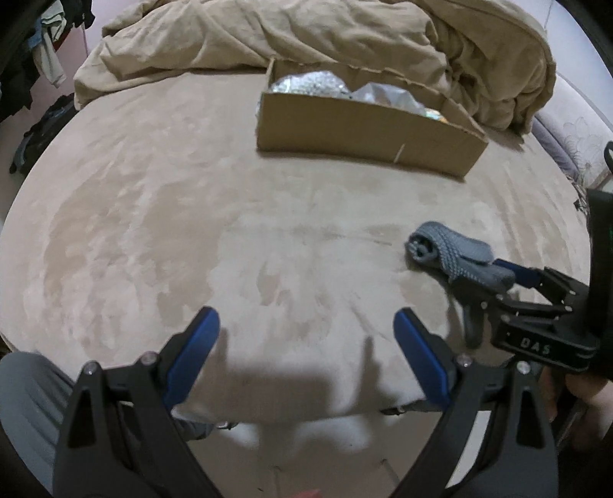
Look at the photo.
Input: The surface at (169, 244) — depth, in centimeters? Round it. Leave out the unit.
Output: 16
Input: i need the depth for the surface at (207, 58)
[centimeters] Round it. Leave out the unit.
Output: 30
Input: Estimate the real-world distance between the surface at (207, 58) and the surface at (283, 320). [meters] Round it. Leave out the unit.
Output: 0.46
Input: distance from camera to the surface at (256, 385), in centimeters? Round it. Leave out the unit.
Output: 13
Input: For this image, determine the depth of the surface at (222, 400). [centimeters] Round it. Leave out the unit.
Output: 12
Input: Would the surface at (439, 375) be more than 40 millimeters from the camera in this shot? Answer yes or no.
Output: Yes
